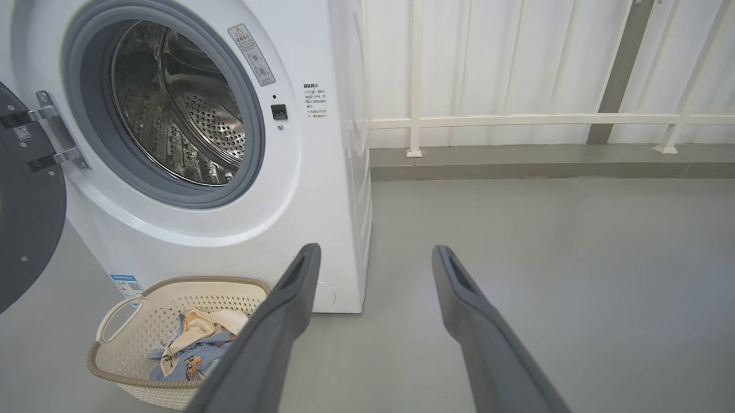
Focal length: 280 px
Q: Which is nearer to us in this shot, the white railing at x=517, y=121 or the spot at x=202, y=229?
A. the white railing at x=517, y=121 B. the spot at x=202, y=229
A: B
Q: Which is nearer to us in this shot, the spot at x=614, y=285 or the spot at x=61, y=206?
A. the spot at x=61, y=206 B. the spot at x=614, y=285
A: A
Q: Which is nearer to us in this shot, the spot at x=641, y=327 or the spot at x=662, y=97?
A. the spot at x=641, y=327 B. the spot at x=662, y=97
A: A
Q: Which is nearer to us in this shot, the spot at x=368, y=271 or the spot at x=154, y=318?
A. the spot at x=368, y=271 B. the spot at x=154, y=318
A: B
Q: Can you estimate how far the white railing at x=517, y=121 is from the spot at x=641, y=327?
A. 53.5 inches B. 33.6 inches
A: B
